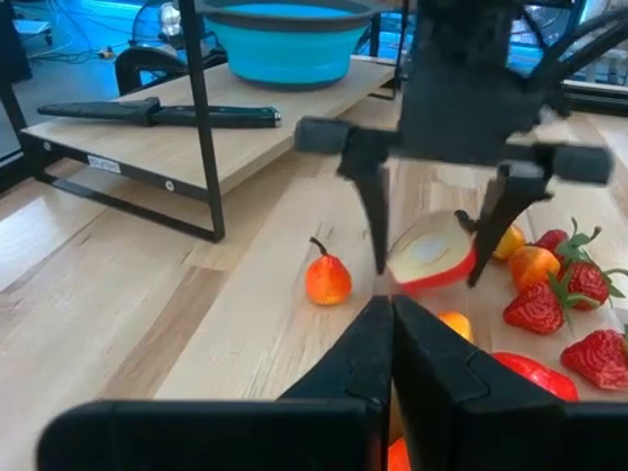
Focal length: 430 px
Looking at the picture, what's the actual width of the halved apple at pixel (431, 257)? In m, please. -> 0.05 m
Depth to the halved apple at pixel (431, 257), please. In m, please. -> 0.26 m
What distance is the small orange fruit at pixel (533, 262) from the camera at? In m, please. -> 0.29 m
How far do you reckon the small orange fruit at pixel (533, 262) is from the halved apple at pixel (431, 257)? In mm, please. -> 80 mm
